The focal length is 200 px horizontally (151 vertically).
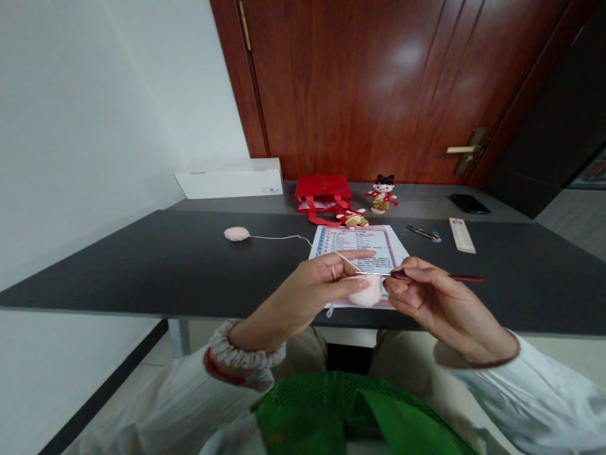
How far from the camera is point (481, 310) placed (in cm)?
15.6

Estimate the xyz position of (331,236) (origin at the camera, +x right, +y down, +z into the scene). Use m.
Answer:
(0.077, 0.032, 0.522)

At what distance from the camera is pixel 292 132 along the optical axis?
2.734 feet

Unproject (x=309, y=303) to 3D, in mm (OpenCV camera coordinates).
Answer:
(7, 86, 173)

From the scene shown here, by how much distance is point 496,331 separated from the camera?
15.1cm

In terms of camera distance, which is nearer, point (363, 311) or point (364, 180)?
point (363, 311)

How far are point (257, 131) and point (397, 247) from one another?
2.696ft

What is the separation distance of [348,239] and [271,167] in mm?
504

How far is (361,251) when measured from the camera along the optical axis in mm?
212

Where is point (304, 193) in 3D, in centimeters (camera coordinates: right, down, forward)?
(0.6, -14.3, 63.9)

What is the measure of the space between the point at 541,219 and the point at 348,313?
30.80 inches

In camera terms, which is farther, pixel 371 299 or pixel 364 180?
pixel 364 180

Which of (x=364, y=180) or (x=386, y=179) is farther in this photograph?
(x=364, y=180)

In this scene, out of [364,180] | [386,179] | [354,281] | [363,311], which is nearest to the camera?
[354,281]

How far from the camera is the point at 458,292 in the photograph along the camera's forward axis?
162mm

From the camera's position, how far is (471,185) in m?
0.831

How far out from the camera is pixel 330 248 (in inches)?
18.88

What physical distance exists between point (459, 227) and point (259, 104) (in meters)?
0.916

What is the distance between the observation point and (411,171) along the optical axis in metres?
0.861

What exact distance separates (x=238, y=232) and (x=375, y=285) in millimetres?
399

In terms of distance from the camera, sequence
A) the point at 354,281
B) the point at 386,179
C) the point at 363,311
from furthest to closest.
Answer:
the point at 386,179, the point at 363,311, the point at 354,281

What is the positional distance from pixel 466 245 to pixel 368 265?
27.2cm

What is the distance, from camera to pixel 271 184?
2.541 ft
